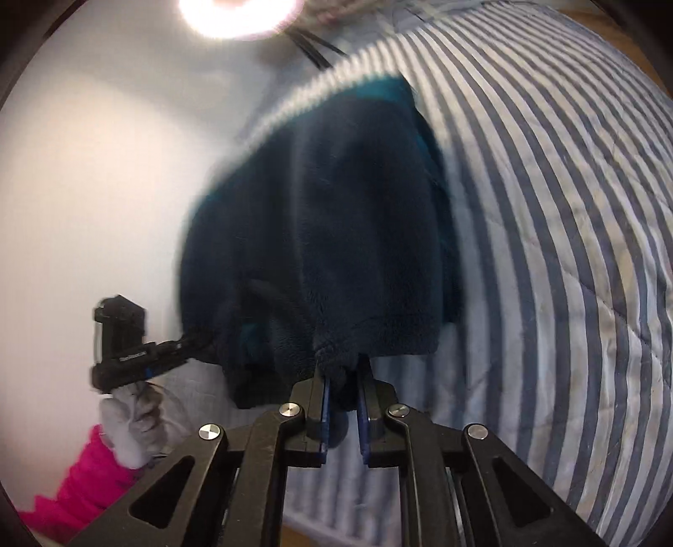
Looking through the camera, the surface at (499, 198) is about 0.155 meters away.
The camera sees the surface at (459, 266) at a depth of 0.168 meters.
From the surface at (459, 266) to the surface at (338, 210) it is 0.097 meters.
Taking the surface at (528, 328) as the reference, the surface at (460, 333) is farther away by 0.031 meters.
The distance from the camera to the surface at (338, 210) is 0.127 meters.
The distance between the camera and the surface at (423, 319) comes out to 0.127 meters.
